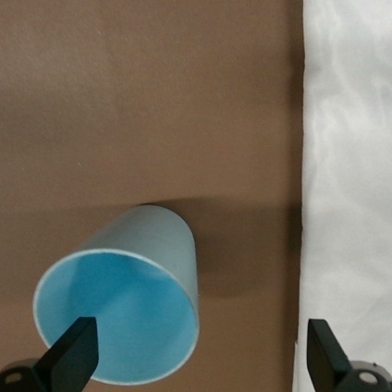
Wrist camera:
Does pixel (331, 170) or pixel (157, 373) sit farther from the camera? Answer: Probably pixel (331, 170).
The blue cup at (124, 304) is how far from the camera? Answer: Estimated at 8.7 inches.
How far is the blue cup at (124, 304) located from pixel (327, 198)? Answer: I'd say 5.5 inches.
How far from the camera would you say pixel (64, 47) is? Answer: Pixel (64, 47) sits about 8.2 inches away.
Is pixel (298, 249) set back farther from the camera than pixel (385, 147)? Answer yes or no. Answer: yes
Where along the depth axis is pixel (33, 167), counting from the camera? Answer: About 9.2 inches from the camera.
How long would a straight line from pixel (64, 47) to pixel (385, 147) be? Answer: ~7.5 inches
Checking: how far is pixel (327, 198) from my camera right now? Answer: Depth: 8.3 inches.
